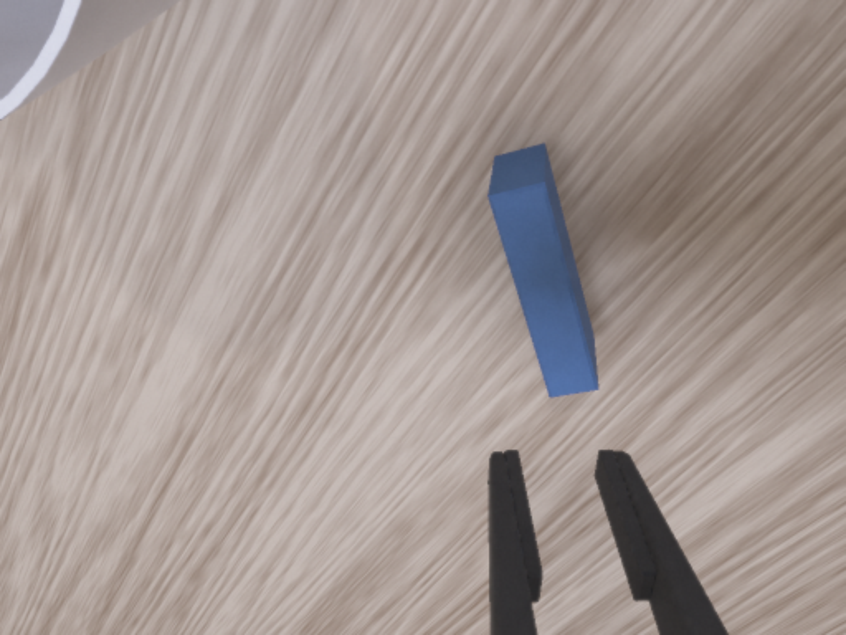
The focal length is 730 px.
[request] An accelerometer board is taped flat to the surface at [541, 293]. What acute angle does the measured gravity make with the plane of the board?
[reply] 90 degrees
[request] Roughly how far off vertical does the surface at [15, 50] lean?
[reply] 4 degrees
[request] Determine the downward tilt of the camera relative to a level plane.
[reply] 56 degrees
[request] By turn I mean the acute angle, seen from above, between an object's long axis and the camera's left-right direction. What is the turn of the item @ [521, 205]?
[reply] 71 degrees
